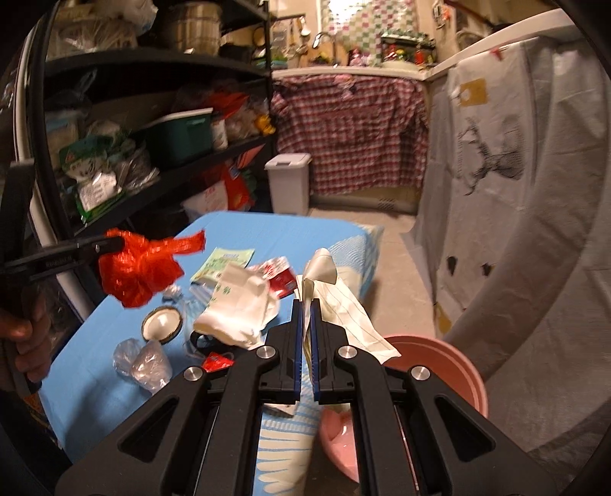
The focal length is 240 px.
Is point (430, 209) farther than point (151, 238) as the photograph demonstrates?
Yes

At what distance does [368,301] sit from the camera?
78.2 cm

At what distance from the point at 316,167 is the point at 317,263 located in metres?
1.186

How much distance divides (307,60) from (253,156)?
91.4 cm

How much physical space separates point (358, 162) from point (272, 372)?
124.3 cm

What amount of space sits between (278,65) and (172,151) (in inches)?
47.85

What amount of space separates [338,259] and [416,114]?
3.134ft

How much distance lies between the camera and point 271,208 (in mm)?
1258

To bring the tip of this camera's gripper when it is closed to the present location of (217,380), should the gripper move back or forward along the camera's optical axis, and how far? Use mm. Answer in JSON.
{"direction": "back", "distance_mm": 61}

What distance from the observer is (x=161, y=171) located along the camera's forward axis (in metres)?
0.597

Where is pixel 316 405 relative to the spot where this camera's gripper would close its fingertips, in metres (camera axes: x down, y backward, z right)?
(0.137, -0.092, 0.011)

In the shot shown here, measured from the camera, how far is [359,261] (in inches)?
17.96

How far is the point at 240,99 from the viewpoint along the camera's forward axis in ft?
2.761

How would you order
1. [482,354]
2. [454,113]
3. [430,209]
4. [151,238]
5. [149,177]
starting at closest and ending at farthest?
[482,354], [454,113], [149,177], [151,238], [430,209]

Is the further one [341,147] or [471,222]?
[341,147]

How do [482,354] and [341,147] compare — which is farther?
[341,147]

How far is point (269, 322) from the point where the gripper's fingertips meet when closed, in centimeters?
22.0

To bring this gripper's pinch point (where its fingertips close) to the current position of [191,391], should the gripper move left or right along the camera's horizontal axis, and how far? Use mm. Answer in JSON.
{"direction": "left", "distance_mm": 36}

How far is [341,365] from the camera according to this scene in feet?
0.241

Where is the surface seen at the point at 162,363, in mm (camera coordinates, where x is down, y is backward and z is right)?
(138, -222, -174)

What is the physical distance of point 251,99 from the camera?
3.519 feet

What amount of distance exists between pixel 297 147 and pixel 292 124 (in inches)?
5.36

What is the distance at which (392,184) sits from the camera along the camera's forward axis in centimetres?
115.1

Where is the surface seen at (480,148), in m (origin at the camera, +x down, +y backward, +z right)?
(-0.215, -0.356, 0.370)

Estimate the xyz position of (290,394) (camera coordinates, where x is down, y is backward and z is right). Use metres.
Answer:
(0.046, -0.065, -0.005)

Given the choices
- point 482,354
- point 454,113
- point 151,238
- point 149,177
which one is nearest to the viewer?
point 482,354

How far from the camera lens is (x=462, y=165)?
449 millimetres
